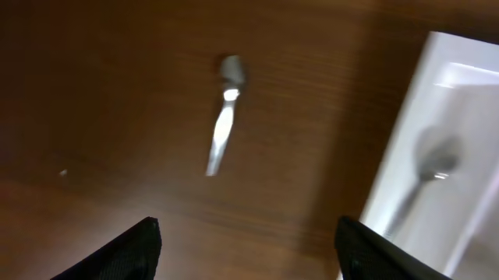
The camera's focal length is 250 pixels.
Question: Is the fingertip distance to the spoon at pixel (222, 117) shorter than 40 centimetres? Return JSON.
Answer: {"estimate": true}

